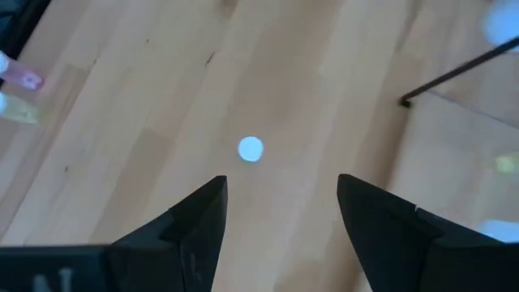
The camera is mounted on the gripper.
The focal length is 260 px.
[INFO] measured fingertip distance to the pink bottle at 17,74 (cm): 37.9
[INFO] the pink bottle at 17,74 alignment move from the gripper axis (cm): 30.4 left; 2.4 up
